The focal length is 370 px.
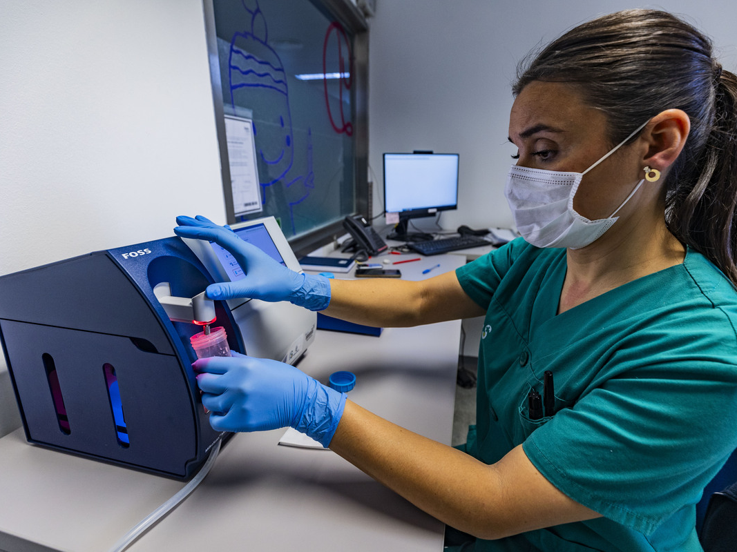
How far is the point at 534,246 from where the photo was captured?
0.91m

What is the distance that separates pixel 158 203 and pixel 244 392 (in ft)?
2.01

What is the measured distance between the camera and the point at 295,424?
1.91 feet

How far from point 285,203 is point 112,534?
1.35 m

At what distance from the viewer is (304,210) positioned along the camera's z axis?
1886mm

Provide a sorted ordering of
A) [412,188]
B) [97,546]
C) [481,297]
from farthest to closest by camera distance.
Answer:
[412,188] > [481,297] > [97,546]

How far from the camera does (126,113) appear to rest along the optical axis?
0.82 m

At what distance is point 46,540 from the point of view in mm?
482

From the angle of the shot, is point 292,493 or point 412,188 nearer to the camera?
point 292,493

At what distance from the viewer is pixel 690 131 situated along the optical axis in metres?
0.58

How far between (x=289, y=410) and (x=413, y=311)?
520 millimetres

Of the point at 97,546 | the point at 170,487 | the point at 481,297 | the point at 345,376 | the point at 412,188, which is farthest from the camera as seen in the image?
the point at 412,188

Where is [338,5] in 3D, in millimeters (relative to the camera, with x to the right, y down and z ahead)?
(-160, -1446, 2004)

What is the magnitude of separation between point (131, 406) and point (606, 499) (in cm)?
67

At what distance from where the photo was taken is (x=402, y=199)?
2.20 meters

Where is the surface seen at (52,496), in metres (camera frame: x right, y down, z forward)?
(-0.46, 0.32, 0.55)

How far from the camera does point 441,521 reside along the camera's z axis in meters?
0.53

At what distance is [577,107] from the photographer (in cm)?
59

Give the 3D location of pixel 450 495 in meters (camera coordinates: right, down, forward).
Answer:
(0.11, 0.30, 0.51)

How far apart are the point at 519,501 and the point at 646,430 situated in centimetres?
18

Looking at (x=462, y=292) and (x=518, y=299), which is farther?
(x=462, y=292)

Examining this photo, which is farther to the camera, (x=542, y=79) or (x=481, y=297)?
(x=481, y=297)

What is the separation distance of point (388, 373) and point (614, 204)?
0.58 metres
